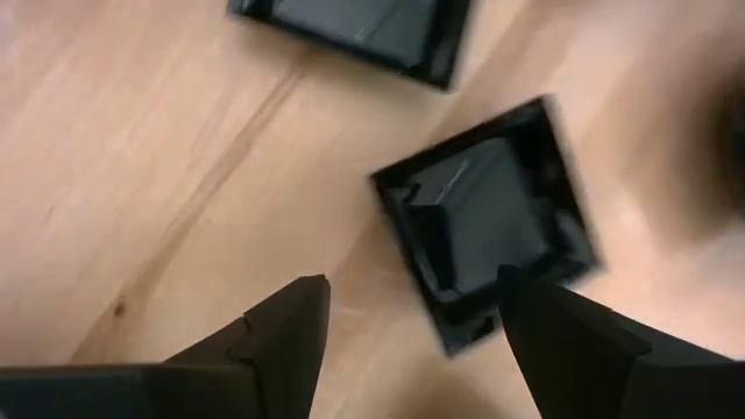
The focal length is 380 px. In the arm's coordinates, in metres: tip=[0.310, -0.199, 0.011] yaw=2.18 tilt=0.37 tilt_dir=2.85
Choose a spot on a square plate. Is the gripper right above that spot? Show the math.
Square plate: at (489, 221)
Spot straight below the gripper: (389, 263)
Gap right in the picture ≈ 0.033 m
Gap up in the picture ≈ 0.014 m
Picture right, in the arm's axes = (cos(yaw), sin(yaw)) = (cos(2.18), sin(2.18)) = (-0.572, 0.820)
Picture up, in the arm's axes = (-sin(yaw), cos(yaw)) = (-0.820, -0.572)
Move = gap right × picture right + gap up × picture up = 0.033 × (-0.572, 0.820) + 0.014 × (-0.820, -0.572) = (-0.030, 0.019) m
Target = tip + move = (0.310, -0.199) + (-0.030, 0.019) = (0.280, -0.180) m
Length of the move = √((-0.030)² + 0.019²) = 0.036 m
Lined up (within 0.02 m)? 0.036 ≥ 0.02, so no
